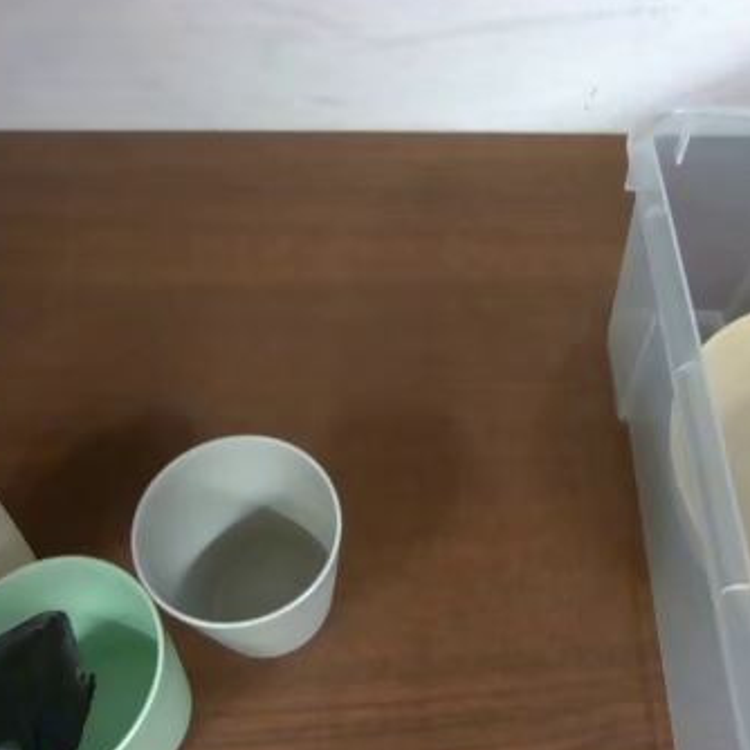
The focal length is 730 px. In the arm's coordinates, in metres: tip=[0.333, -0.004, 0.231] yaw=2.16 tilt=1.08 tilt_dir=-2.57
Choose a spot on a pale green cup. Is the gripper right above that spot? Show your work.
Pale green cup: pixel (147, 724)
Where the gripper would land: below the image
Error right in the image ≈ -0.092 m
Error up in the image ≈ 0.023 m
Image right, in the arm's axes = (cos(yaw), sin(yaw)) = (cos(2.16), sin(2.16)) = (-0.556, 0.831)
Image up, in the arm's axes = (-sin(yaw), cos(yaw)) = (-0.831, -0.556)
Move = error right * image right + error up * image up = -0.092 * (-0.556, 0.831) + 0.023 * (-0.831, -0.556) = (0.032, -0.089) m
Goal = tip + move = (0.333, -0.004) + (0.032, -0.089) = (0.365, -0.093) m
Distance to move = sqrt(0.032^2 + (-0.089)^2) = 0.095 m
Lined up (within 0.02 m)? 0.095 >= 0.02, so no
